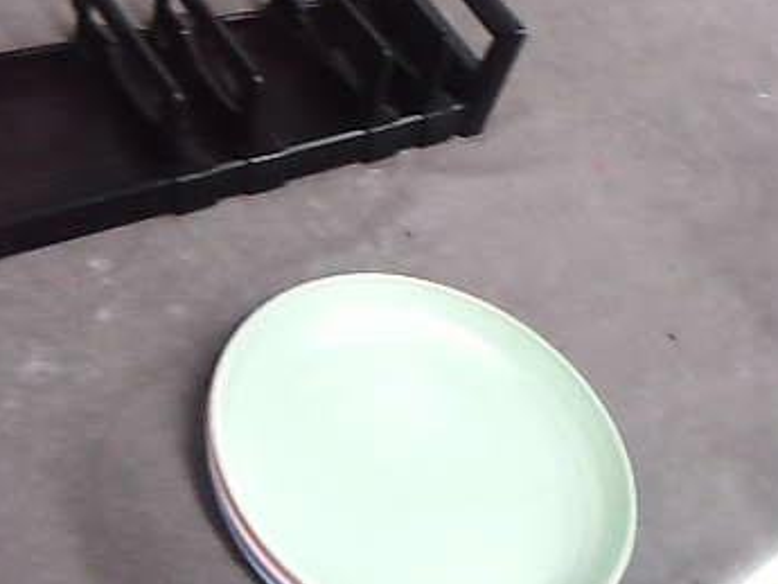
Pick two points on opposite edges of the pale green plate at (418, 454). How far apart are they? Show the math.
True size ≈ 20.5 cm
Edges: (229, 345), (618, 579)
Apparent size = √((618 - 229)² + (579 - 345)²) = 454 px
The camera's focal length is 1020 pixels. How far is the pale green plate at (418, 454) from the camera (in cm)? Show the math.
Distance = focal length × true size / apparent size = 1020 × 20.5 / 454 = 46.1 cm
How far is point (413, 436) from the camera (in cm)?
49.4
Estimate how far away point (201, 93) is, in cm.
55.6
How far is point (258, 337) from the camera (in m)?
0.47
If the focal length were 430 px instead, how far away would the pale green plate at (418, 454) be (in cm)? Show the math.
Distance = focal length × true size / apparent size = 430 × 20.5 / 454 = 19.4 cm
